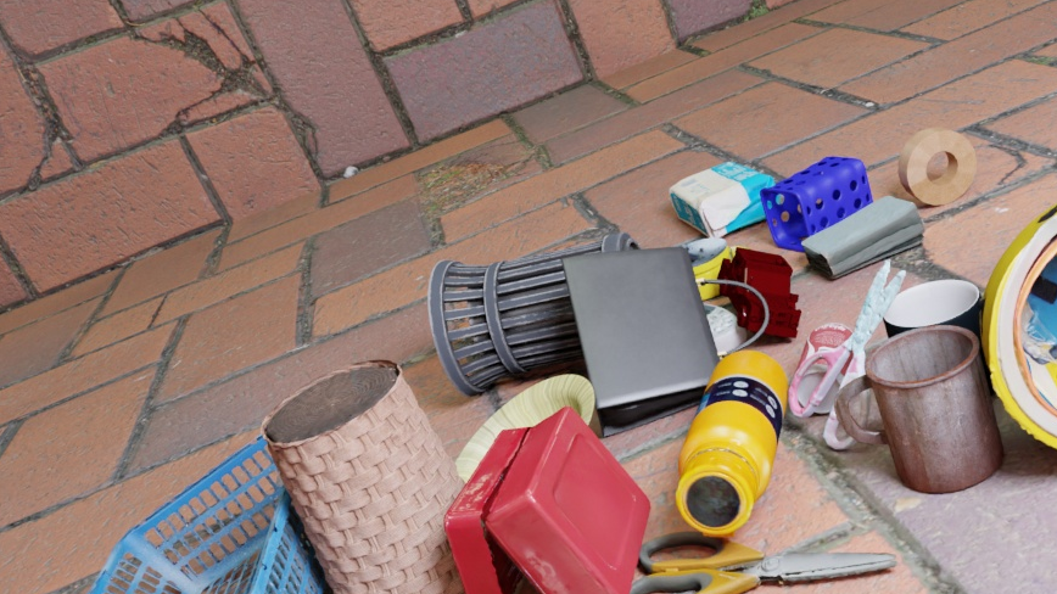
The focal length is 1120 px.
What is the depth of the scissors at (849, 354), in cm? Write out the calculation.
Opposite edges: (889, 260), (830, 447)
Actual size parallel to the image plane ≈ 16.9 cm
Size in the image = √((889 - 830)² + (447 - 260)²) = 196 px
Depth = focal length · actual size / size in the image = 1120 · 16.9 / 196 = 96.6 cm
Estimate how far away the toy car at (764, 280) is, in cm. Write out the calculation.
Opposite edges: (767, 252), (767, 338)
Actual size parallel to the image plane ≈ 9.6 cm
Size in the image = 338 - 252 = 86 px
Depth = focal length · actual size / size in the image = 1120 · 9.6 / 86 = 125.0 cm
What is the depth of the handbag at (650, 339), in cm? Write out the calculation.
Opposite edges: (624, 250), (666, 414)
Actual size parallel to the image plane ≈ 17.4 cm
Size in the image = √((666 - 624)² + (414 - 250)²) = 169 px
Depth = focal length · actual size / size in the image = 1120 · 17.4 / 169 = 115.3 cm
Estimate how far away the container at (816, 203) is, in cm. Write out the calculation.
Opposite edges: (767, 226), (867, 175)
Actual size parallel to the image plane ≈ 14.4 cm
Size in the image = √((867 - 767)² + (226 - 175)²) = 112 px
Depth = focal length · actual size / size in the image = 1120 · 14.4 / 112 = 144.0 cm
